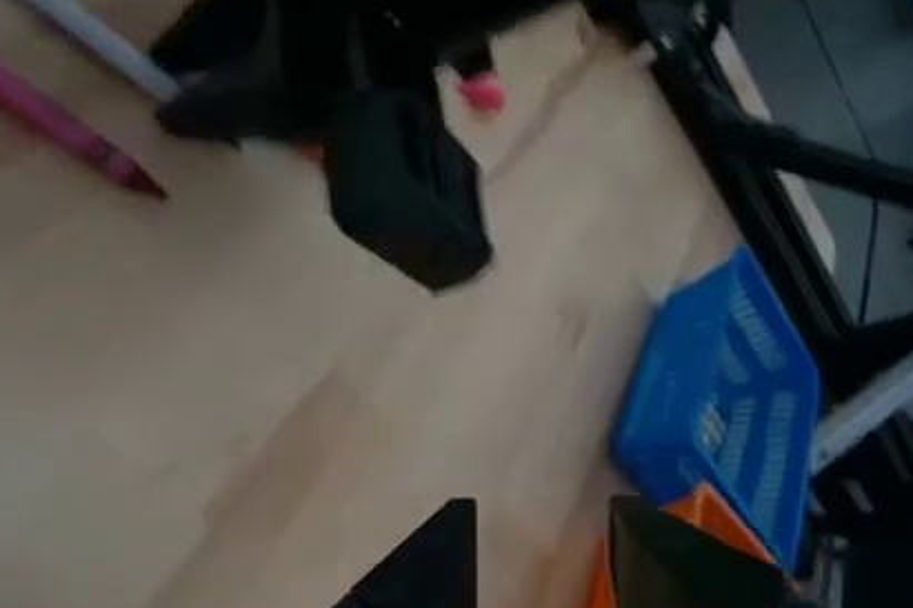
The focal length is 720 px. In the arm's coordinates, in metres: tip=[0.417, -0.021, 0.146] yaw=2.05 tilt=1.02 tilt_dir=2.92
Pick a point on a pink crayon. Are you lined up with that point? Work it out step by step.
Pink crayon: pixel (92, 152)
Spot straight below the gripper: (152, 594)
Error right in the image ≈ -0.042 m
Error up in the image ≈ 0.125 m
Image right, in the arm's axes = (cos(yaw), sin(yaw)) = (cos(2.05), sin(2.05)) = (-0.461, 0.887)
Image up, in the arm's axes = (-sin(yaw), cos(yaw)) = (-0.887, -0.461)
Move = error right × image right + error up × image up = -0.042 × (-0.461, 0.887) + 0.125 × (-0.887, -0.461) = (-0.092, -0.095) m
Goal = tip + move = (0.417, -0.021) + (-0.092, -0.095) = (0.325, -0.116) m
Distance to move = √((-0.092)² + (-0.095)²) = 0.132 m
Lined up (within 0.02 m)? 0.132 ≥ 0.02, so no
